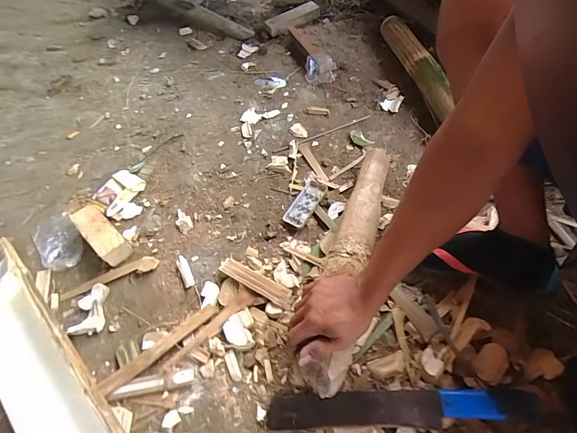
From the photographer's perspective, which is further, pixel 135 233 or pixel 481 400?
pixel 135 233

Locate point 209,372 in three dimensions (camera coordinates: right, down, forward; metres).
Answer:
(-0.117, 0.238, 0.552)

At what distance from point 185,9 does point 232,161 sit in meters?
0.648

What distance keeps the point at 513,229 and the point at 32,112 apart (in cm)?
113.9

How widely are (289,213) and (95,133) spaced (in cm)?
55.8

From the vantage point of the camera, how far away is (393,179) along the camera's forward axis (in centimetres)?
71.3

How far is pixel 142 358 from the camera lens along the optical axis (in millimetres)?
572

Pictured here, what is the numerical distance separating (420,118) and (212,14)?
28.79 inches

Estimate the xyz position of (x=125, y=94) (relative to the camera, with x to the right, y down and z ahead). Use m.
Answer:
(-0.440, -0.337, 0.973)

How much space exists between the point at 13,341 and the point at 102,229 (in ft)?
0.687

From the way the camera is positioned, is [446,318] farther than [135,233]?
No

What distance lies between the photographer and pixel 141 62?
3.511 ft

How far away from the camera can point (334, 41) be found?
104.8 cm

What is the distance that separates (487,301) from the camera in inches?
21.39

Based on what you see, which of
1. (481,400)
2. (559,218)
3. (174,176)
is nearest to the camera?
(481,400)

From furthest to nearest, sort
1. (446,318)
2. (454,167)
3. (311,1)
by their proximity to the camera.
(311,1) > (446,318) > (454,167)

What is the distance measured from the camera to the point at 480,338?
50.7 cm

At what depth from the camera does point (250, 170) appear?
757mm

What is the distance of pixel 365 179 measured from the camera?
64.3cm

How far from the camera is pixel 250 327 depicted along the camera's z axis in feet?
1.897

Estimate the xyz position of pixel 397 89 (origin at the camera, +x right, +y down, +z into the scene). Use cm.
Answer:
(29.3, -33.9, 86.9)

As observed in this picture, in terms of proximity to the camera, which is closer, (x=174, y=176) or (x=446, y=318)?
(x=446, y=318)

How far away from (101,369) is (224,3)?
4.037 ft
